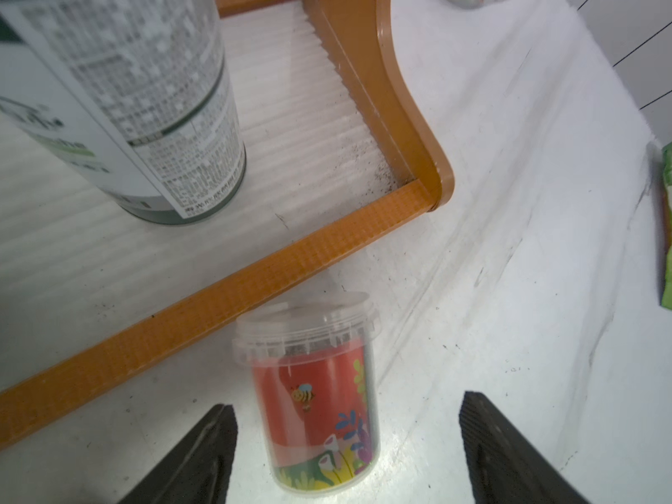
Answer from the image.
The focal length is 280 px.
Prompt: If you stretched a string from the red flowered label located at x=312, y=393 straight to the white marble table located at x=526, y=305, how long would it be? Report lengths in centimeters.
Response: 17.3 cm.

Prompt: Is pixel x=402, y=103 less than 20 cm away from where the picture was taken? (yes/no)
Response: Yes.

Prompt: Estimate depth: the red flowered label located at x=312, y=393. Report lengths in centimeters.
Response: 11.5 cm.

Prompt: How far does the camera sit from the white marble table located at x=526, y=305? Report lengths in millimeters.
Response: 207 mm.

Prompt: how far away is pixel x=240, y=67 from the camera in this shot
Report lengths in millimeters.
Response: 181 mm.

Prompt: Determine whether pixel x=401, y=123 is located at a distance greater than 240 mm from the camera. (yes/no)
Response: No.

